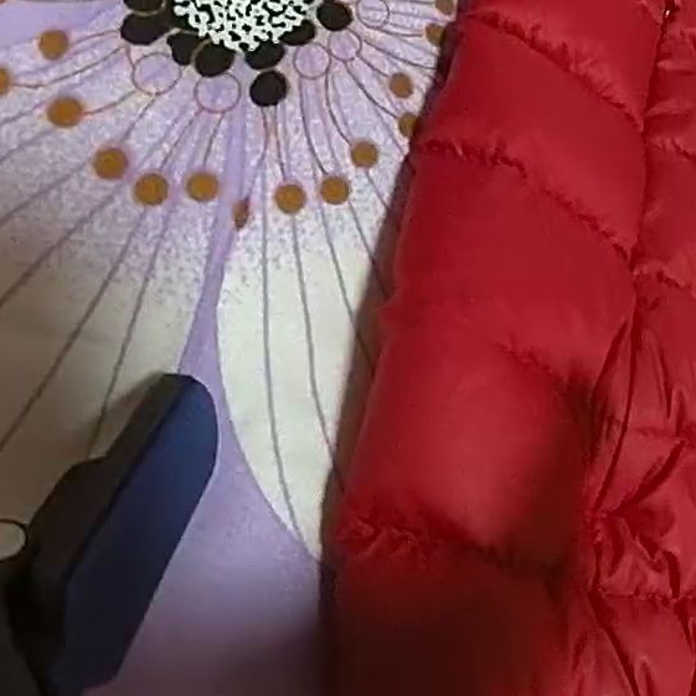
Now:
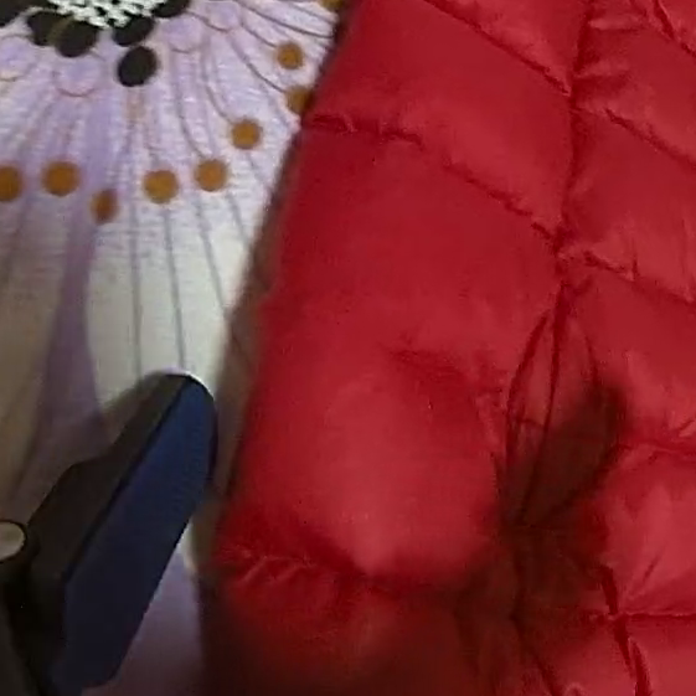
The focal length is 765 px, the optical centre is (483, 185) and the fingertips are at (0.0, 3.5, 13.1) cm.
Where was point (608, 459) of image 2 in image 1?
[675, 456]
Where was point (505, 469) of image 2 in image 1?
[590, 460]
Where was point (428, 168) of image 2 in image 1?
[528, 191]
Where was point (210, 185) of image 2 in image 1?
[334, 199]
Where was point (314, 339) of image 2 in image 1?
[431, 339]
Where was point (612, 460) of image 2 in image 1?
[678, 457]
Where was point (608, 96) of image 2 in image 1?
[675, 131]
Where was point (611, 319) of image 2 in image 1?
[679, 331]
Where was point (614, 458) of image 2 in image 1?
[680, 455]
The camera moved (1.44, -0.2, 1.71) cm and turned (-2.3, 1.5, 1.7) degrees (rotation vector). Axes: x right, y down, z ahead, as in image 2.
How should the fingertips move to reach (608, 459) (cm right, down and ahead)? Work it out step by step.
Match in image 1: (675, 456)
Lens distortion: too large to triangulate
Estimated depth ≈ 13.7 cm
Right of the camera ≈ 2.4 cm
Down from the camera ≈ 5.2 cm
Offset = (right, down, depth) − fingertips = (2.4, 5.2, 13.7) − (0.0, 3.5, 13.1) = (2.4, 1.7, 0.6) cm
Would closing now pinch that exact spot? no
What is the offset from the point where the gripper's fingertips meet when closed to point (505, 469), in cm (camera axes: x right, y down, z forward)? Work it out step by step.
Match in image 1: (590, 460)
Lens distortion: too large to triangulate
Estimated depth ≈ 12.5 cm
Right of the camera ≈ 0.4 cm
Down from the camera ≈ 4.9 cm
Offset = (right, down, depth) − fingertips = (0.4, 4.9, 12.5) − (0.0, 3.5, 13.1) = (0.4, 1.4, -0.6) cm
Would closing now pinch that exact spot? maybe
